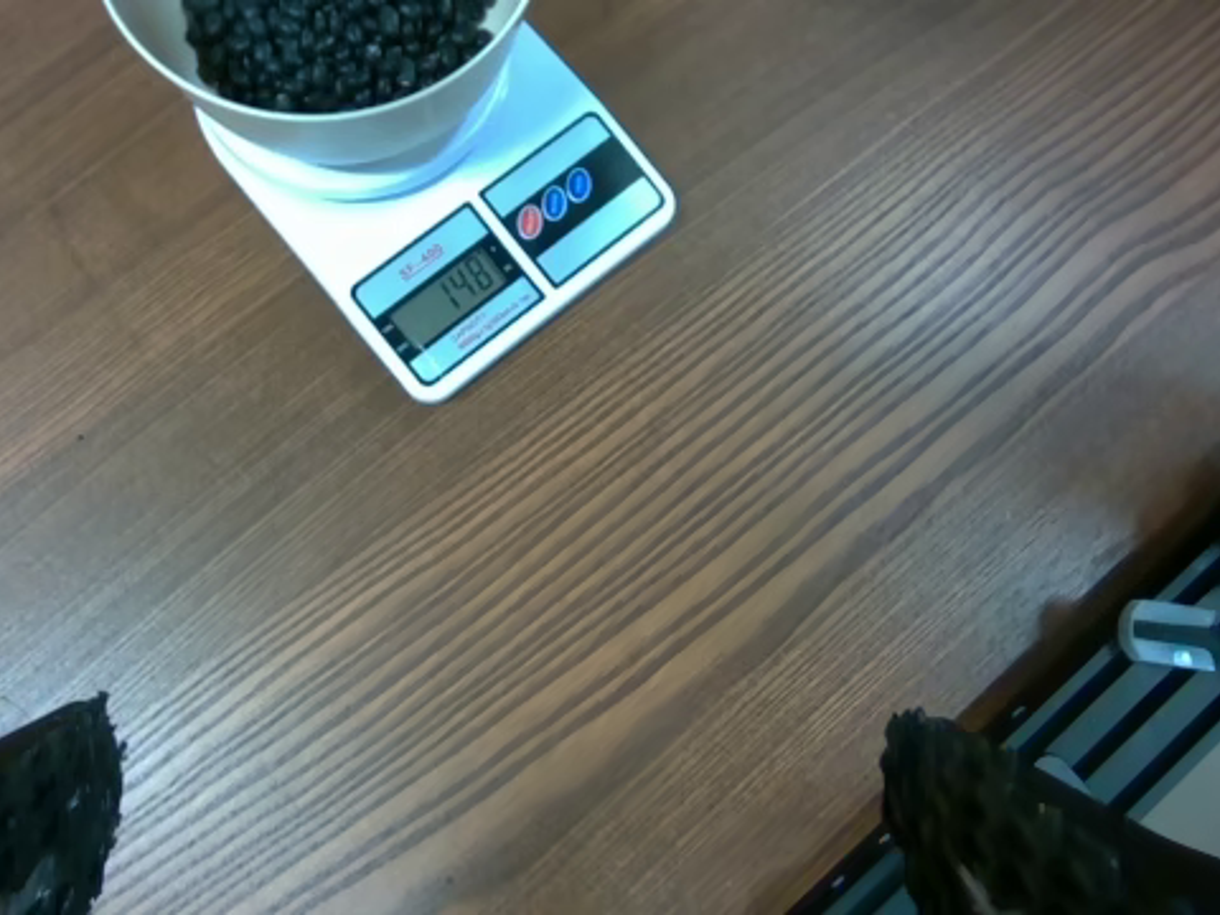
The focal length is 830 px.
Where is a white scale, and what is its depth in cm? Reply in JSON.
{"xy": [453, 250], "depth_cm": 36.3}
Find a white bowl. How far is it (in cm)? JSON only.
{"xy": [352, 138], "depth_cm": 30.1}
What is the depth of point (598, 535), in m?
0.367
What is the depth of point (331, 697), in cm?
35.1
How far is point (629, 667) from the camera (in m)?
0.357
